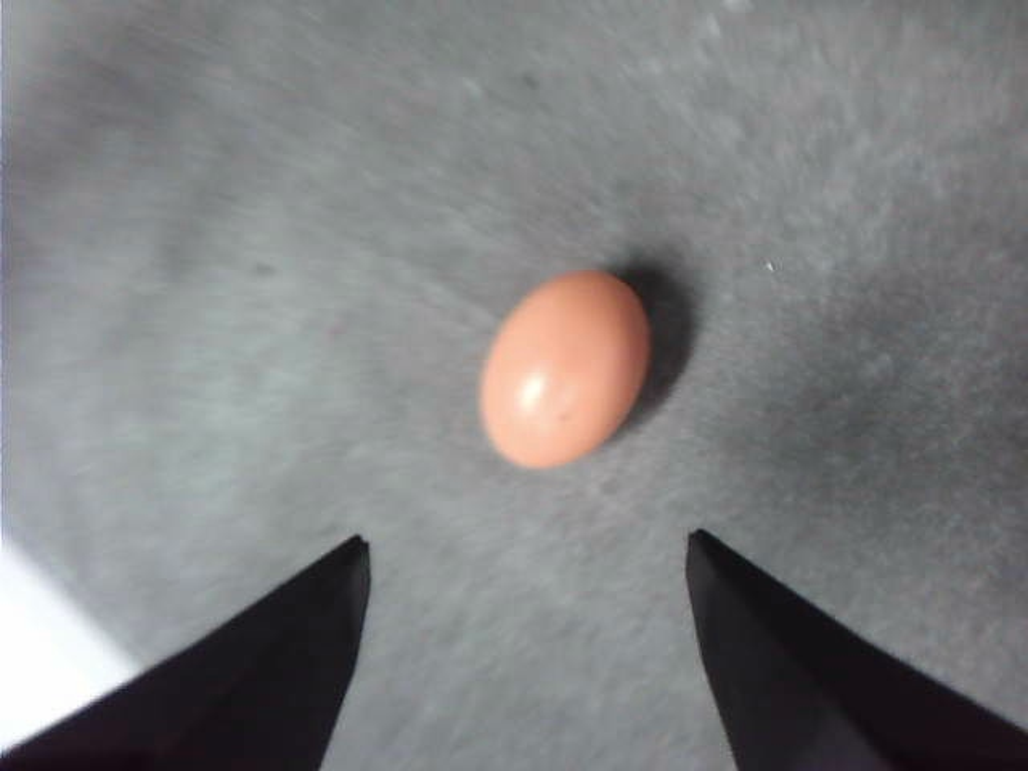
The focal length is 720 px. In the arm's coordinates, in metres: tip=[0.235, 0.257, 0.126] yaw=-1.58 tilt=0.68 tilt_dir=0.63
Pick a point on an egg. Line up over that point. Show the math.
Egg: at (566, 367)
Going straight down, the gripper lands at: (673, 535)
Gap right in the image ≈ -0.017 m
Gap up in the image ≈ 0.044 m
Image right, in the arm's axes = (cos(yaw), sin(yaw)) = (cos(-1.58), sin(-1.58)) = (-0.009, -1.000)
Image up, in the arm's axes = (-sin(yaw), cos(yaw)) = (1.000, -0.009)
Move = gap right * image right + gap up * image up = -0.017 * (-0.009, -1.000) + 0.044 * (1.000, -0.009) = (0.044, 0.017) m
Target = tip + move = (0.235, 0.257) + (0.044, 0.017) = (0.279, 0.274) m
Distance to move = sqrt(0.044^2 + 0.017^2) = 0.047 m
Lined up to begin with (within 0.02 m)? 0.047 >= 0.02, so no
